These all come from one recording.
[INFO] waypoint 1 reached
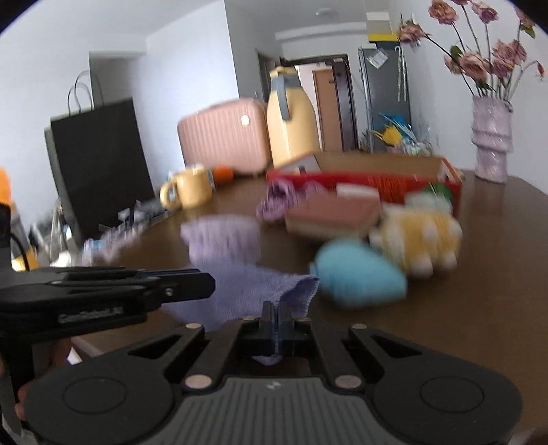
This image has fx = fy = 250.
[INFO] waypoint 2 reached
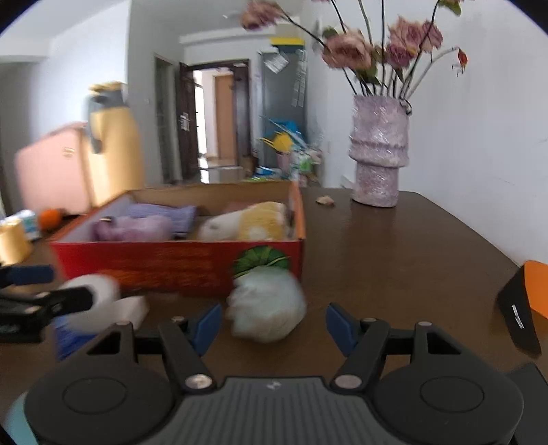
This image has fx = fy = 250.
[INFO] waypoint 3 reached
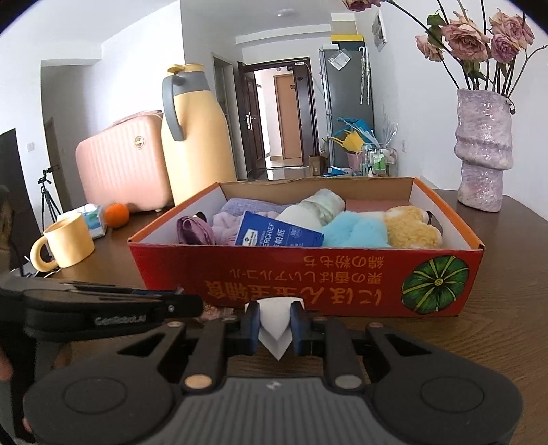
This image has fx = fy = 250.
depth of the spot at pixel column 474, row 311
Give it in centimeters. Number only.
17.9
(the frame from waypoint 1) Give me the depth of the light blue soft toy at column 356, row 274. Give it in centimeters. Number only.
20.7
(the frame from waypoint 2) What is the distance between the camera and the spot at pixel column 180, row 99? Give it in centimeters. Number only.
346.0
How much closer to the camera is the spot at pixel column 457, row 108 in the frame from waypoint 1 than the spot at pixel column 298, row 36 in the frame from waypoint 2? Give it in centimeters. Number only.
151.1
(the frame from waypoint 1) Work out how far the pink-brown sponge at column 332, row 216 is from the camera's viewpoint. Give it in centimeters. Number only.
27.6
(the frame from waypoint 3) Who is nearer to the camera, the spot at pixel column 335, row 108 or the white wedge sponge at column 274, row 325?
white wedge sponge at column 274, row 325
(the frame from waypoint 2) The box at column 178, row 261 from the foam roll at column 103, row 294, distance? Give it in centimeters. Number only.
8.5
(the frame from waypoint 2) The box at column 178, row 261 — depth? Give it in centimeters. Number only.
24.3
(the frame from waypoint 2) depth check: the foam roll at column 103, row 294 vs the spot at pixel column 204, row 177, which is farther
spot at pixel column 204, row 177
